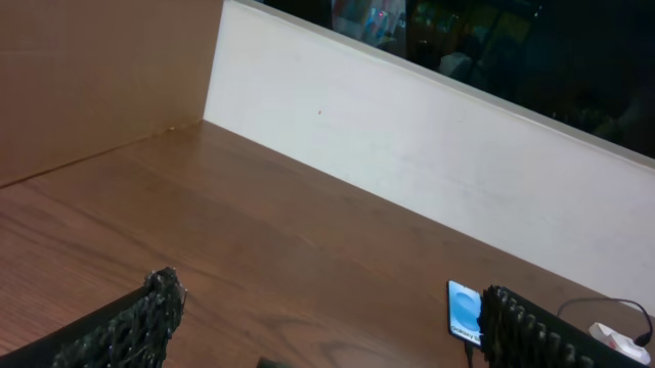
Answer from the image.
Estimate the distance that separates the phone at (465,311) and the white wall board at (410,153). Answer in cm. -> 42.9 cm
For this image, determine the depth of the white wall board at (410,153). Answer in cm. -> 92.0 cm
What's the distance to the spot at pixel (147,321) from the camera position? Answer in cm. -> 8.6 cm
What is the depth value of the phone at (465,311)? Answer in cm. -> 65.9 cm
Give the depth of the spot at pixel (121,27) relative to the camera. Answer in cm. -> 62.4 cm
Work out which of the spot at pixel (539,136) and the spot at pixel (53,52) is closer to the camera. -> the spot at pixel (53,52)
Along the viewing direction, how far away is the spot at pixel (529,103)? Answer in cm. -> 85.6 cm
